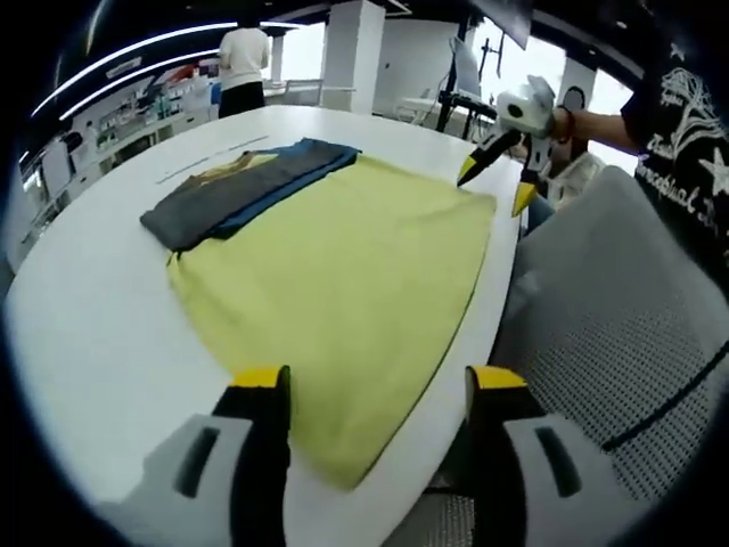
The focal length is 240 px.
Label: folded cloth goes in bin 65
**Question:** Check whether the distance from the camera to point (189, 222) is below 40 cm. Return a boolean.
**Answer:** true

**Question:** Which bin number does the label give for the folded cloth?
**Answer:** The label says the folded cloth goes in bin 65.

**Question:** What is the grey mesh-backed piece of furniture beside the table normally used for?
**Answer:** It is normally used for sitting on.

**Question:** How far does the camera sit from point (395, 215)?
**Answer:** 26 cm

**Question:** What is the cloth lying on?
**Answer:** A white table

**Question:** Which lies at a shorter distance from the camera: point (385, 66) or the spot seen at (342, 274)?
**Answer:** the spot seen at (342, 274)

**Question:** Of the two, point (329, 370) and point (328, 331), which is closest to the camera?
**Answer:** point (329, 370)

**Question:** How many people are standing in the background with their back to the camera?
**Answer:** One

